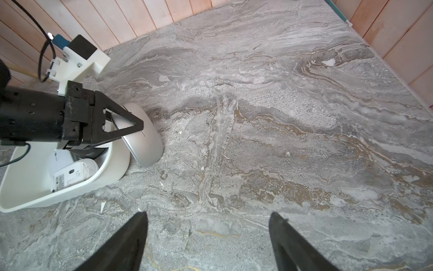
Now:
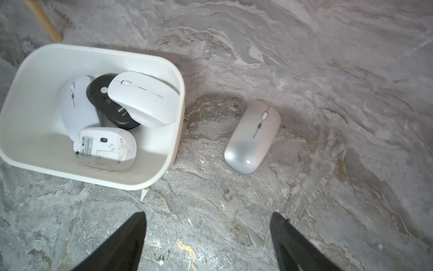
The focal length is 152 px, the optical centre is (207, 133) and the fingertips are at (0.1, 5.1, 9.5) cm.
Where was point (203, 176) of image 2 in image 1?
[144, 170]
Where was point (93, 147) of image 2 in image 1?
[65, 180]
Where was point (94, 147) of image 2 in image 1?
[65, 180]
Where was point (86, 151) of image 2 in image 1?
[60, 186]
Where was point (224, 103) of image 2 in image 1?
[149, 116]
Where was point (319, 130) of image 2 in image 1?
[215, 99]
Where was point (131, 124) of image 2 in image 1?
[97, 153]
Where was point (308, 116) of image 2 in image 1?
[206, 95]
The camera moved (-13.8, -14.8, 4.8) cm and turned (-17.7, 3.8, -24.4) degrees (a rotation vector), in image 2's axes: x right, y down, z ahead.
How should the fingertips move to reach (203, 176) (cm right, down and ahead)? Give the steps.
In image 1: (144, 170)
Lens distortion: small
Corrected for the turn = (144, 170) rotated by (17.7, -3.8, 24.4) degrees = (132, 92)
Shift in y = 92 − 176 = -84 px
Pixels from centre = 92 − 133 = -41 px
Depth = (focal length × move down − pixels from centre × move ahead) ÷ shift = (152 × (-14.8) − (-41) × 4.8) ÷ (-84) = (-2249.6 − (-196.8)) ÷ (-84) = -2052.8 ÷ (-84) = 24.4 cm
Right of the camera ≈ -0.7 cm
Down from the camera ≈ 6.5 cm
Offset = (right, down, depth) − fingertips = (-0.7, 6.5, 24.4) − (0.1, 5.1, 9.5) = (-0.8, 1.4, 14.9) cm
Would the fingertips close on that exact spot? no
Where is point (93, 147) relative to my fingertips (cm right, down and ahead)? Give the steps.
In image 1: (65, 180)
Lens distortion: small
Corrected for the turn = (65, 180) rotated by (17.7, -3.8, 24.4) degrees = (45, 65)
Shift in y = 65 − 147 = -82 px
Pixels from centre = 65 − 133 = -68 px
Depth = (focal length × move down − pixels from centre × move ahead) ÷ shift = (152 × (-14.8) − (-68) × 4.8) ÷ (-82) = (-2249.6 − (-326.4)) ÷ (-82) = -1923.2 ÷ (-82) = 23.5 cm
Right of the camera ≈ -17.7 cm
Down from the camera ≈ 2.0 cm
Offset = (right, down, depth) − fingertips = (-17.7, 2.0, 23.5) − (0.1, 5.1, 9.5) = (-17.8, -3.1, 14.0) cm
Would the fingertips close on that exact spot? no
